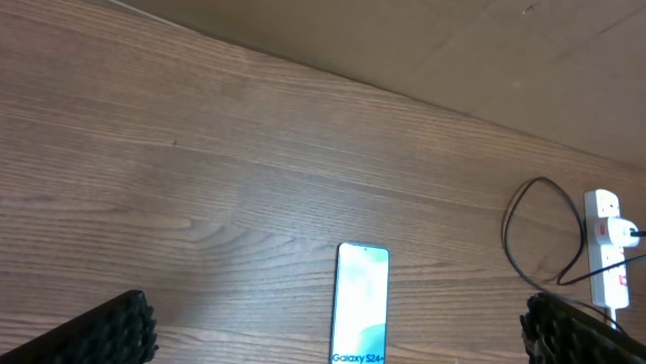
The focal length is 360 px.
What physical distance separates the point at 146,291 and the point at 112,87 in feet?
0.831

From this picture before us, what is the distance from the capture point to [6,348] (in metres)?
0.364

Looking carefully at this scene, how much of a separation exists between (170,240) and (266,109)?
213mm

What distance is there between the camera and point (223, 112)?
49.1 cm

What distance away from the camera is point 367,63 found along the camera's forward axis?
0.523 metres

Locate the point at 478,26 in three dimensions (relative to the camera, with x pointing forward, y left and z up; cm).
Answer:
(42.4, -18.4, 18.4)

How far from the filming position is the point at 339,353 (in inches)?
17.96

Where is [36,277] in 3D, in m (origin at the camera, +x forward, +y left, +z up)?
(0.385, 0.303, -0.101)

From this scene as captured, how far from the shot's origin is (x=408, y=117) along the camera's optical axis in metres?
0.584

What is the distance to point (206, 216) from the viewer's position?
0.452m

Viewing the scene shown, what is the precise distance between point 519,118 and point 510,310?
1.042 feet

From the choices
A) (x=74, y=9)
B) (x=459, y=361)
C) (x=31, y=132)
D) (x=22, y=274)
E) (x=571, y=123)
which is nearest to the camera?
(x=22, y=274)

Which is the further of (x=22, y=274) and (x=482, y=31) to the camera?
(x=482, y=31)

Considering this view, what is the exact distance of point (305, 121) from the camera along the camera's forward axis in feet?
1.723

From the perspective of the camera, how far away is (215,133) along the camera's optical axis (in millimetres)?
480

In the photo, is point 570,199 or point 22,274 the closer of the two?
point 22,274

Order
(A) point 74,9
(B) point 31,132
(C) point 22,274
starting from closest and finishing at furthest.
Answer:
1. (C) point 22,274
2. (B) point 31,132
3. (A) point 74,9

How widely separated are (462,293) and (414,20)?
1.278ft

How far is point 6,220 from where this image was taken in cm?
38.9

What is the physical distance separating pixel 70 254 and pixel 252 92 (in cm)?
29.3

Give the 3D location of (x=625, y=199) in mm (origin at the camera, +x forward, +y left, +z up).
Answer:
(705, -606, -35)

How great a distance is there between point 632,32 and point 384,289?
42.3 centimetres

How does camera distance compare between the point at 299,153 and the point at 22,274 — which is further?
the point at 299,153
